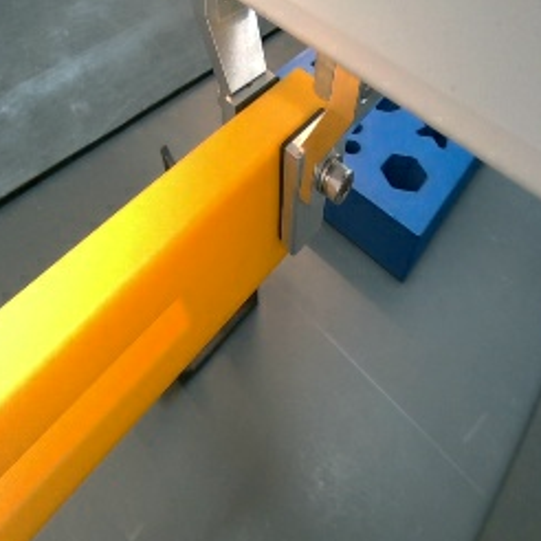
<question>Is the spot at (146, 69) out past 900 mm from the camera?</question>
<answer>No</answer>
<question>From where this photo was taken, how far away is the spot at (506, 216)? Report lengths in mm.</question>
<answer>About 371 mm</answer>
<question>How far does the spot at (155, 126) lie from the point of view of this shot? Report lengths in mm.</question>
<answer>About 458 mm</answer>
